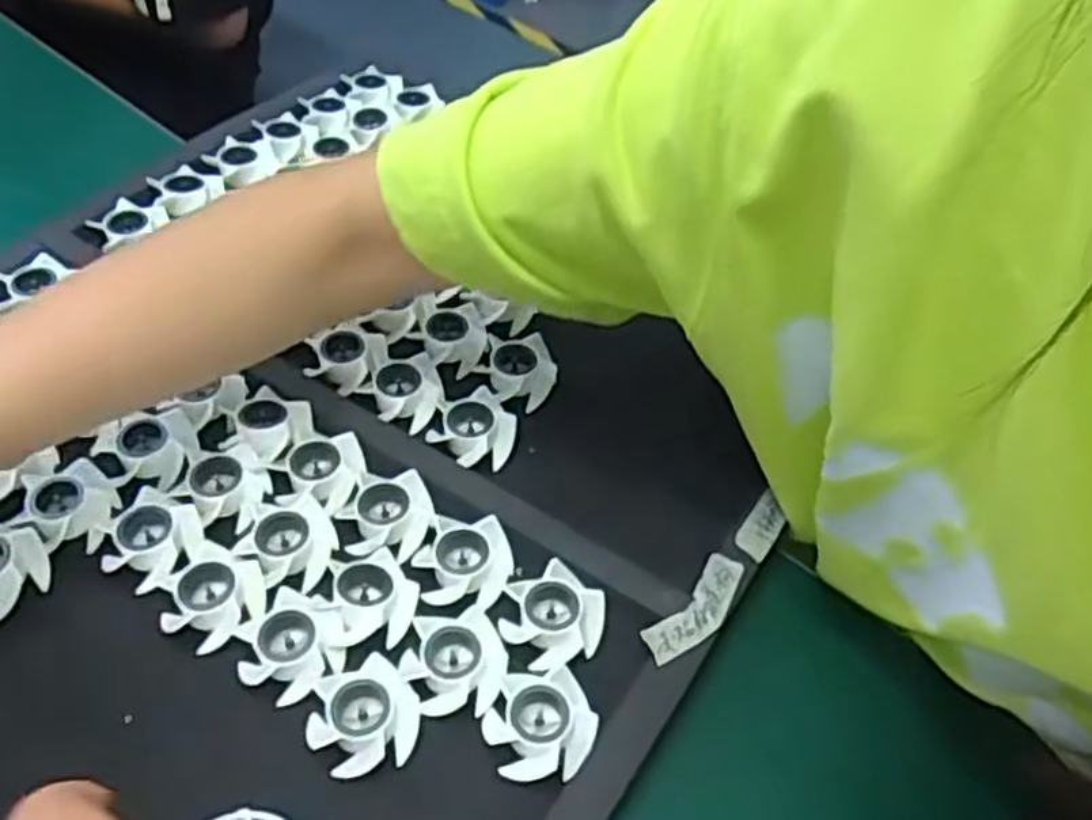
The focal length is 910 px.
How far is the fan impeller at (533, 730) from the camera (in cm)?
34.9
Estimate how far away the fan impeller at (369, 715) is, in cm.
35.0
